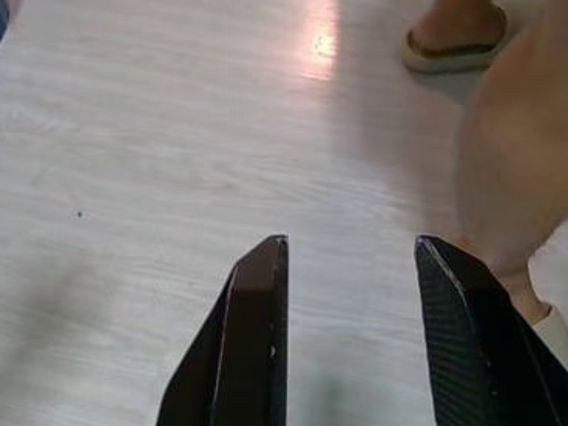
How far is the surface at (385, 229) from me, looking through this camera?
Approx. 0.816 m
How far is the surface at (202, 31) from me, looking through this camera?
Approx. 0.962 m
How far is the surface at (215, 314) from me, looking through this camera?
Approx. 0.087 m
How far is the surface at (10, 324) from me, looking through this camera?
Approx. 0.779 m
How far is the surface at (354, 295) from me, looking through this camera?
Approx. 0.780 m
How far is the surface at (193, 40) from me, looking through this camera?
Approx. 0.955 m
